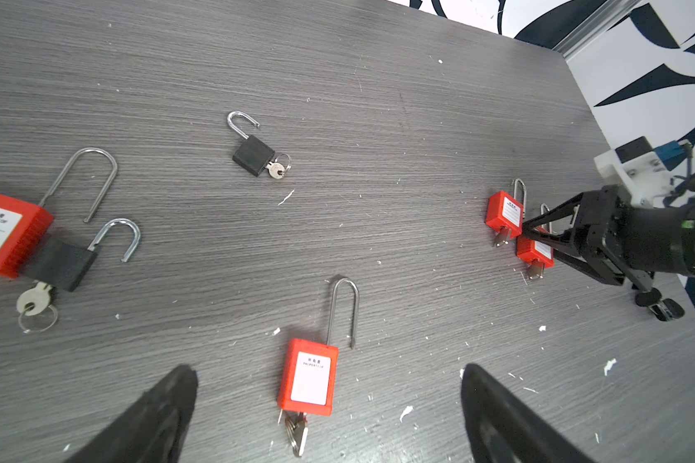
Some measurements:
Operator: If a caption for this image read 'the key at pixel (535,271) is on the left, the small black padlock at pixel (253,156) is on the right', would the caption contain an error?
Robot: yes
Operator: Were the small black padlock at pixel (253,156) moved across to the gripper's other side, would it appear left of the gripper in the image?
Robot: no
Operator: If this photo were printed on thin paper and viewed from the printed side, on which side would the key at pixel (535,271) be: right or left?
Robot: right
